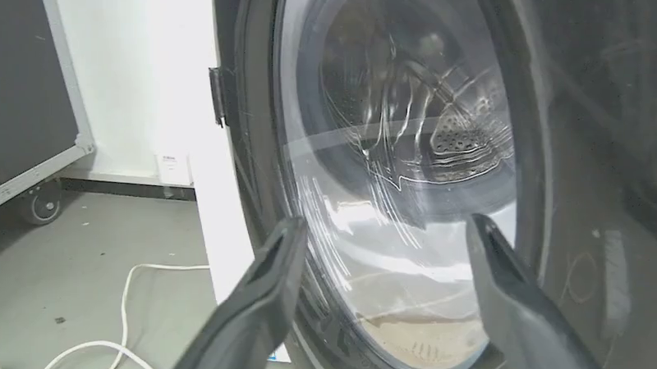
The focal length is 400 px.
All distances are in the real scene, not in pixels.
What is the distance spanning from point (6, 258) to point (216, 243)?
2.538 feet

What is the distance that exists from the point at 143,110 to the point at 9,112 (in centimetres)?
27.6

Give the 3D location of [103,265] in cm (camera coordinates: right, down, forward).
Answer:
(-51.0, 18.7, 99.7)

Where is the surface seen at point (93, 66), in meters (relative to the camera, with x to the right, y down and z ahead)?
(-0.594, -0.301, 1.134)

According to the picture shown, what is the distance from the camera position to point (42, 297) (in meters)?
0.908

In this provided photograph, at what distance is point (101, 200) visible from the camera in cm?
129.7

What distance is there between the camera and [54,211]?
119.7 centimetres

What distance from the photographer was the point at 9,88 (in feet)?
3.257

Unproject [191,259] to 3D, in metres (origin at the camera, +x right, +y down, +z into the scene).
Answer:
(-0.315, 0.177, 0.993)

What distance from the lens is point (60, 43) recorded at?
3.613 feet

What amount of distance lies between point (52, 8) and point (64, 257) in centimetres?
59.3

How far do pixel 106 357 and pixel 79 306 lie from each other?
18.4cm

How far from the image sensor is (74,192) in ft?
4.437

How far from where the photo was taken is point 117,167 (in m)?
1.273

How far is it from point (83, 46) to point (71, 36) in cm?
3.4

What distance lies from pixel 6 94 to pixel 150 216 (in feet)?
1.365

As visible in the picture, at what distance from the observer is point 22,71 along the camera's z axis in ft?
3.337

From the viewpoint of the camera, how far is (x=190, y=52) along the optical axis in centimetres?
46.7
